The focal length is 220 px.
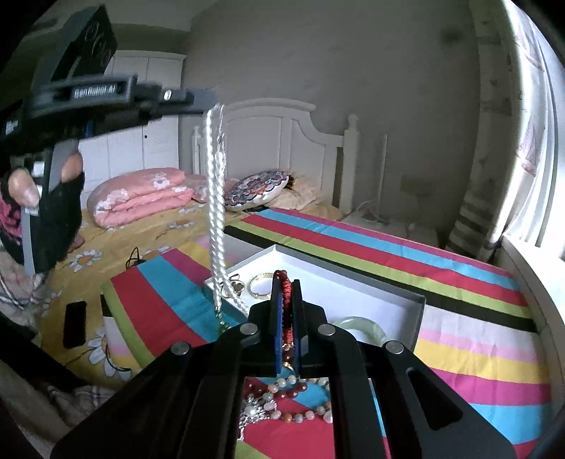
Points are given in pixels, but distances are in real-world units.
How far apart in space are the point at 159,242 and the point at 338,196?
0.990 meters

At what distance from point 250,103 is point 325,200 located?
0.893 m

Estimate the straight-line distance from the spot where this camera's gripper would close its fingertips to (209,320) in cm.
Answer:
19.6

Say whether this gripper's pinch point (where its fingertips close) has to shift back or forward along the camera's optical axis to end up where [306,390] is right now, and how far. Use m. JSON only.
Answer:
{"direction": "forward", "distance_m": 0.054}

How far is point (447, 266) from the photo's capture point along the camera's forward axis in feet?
1.321

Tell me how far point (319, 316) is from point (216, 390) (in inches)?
2.10

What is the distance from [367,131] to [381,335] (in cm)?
111.7

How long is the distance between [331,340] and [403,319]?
264mm

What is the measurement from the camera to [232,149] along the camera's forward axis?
1.613m

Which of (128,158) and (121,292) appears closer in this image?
(121,292)

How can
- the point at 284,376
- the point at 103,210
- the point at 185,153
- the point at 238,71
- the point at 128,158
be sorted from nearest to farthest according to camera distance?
the point at 284,376
the point at 103,210
the point at 238,71
the point at 128,158
the point at 185,153

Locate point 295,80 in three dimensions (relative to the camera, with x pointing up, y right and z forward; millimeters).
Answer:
(990, 67, 1166)

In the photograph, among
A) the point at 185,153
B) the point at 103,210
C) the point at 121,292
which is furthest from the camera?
the point at 185,153

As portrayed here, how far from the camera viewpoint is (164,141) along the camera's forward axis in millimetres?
1965

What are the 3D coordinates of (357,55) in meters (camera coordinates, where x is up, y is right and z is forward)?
(1.027, 0.424, 0.899)

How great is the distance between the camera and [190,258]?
1.399ft

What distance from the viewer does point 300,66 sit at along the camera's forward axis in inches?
43.75

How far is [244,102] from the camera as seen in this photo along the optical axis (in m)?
1.399

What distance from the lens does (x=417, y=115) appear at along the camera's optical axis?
85.1 centimetres

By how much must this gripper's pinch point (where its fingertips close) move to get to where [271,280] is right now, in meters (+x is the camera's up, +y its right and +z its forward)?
(-0.044, -0.024, 0.232)

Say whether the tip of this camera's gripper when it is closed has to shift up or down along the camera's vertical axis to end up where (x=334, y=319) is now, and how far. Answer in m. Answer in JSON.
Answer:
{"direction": "down", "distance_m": 0.083}

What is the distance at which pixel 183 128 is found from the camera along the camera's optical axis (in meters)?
1.987

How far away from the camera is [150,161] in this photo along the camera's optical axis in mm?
1918

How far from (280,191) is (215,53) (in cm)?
161.3

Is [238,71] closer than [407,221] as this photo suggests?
No

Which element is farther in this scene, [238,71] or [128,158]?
[128,158]

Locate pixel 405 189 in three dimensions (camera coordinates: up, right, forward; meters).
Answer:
(0.236, 0.646, 1.025)
